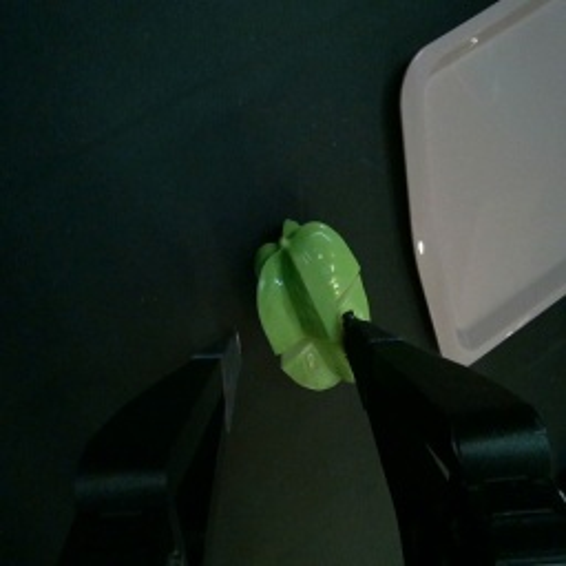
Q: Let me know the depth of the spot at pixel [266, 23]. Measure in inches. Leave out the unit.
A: 6.2
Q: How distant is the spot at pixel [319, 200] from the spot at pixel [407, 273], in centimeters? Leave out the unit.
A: 6.6
